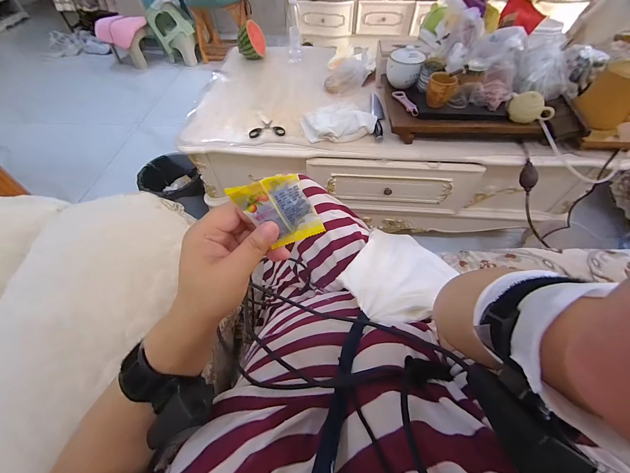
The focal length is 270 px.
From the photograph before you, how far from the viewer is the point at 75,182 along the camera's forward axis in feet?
5.264

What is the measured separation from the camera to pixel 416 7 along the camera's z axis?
2.124 meters

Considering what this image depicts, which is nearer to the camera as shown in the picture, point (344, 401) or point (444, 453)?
point (444, 453)

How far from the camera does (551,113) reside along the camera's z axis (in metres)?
0.793

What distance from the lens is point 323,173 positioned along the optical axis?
937 mm

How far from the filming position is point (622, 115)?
807mm

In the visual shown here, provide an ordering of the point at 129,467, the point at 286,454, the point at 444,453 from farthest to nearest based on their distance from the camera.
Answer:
1. the point at 129,467
2. the point at 286,454
3. the point at 444,453

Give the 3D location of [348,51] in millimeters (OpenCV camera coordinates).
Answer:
(145, -791, 1161)

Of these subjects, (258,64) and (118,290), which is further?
(258,64)

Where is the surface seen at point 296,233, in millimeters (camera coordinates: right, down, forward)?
(-17, -2, 254)

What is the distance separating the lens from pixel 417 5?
2.120 meters

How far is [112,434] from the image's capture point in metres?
0.262

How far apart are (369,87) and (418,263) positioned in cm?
84.3

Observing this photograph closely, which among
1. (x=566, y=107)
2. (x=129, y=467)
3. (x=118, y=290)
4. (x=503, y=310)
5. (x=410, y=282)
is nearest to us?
(x=503, y=310)

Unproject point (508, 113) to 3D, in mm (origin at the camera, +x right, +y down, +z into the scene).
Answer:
(611, -390, 857)

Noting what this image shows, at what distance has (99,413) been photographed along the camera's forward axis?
0.865 feet

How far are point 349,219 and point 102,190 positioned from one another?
5.655ft

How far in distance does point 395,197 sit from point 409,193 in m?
0.053

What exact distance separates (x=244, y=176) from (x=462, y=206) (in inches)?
32.82

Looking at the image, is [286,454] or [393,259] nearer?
[286,454]

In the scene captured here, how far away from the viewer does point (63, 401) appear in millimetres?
310

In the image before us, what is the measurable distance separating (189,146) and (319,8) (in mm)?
2087

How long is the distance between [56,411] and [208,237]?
289 mm
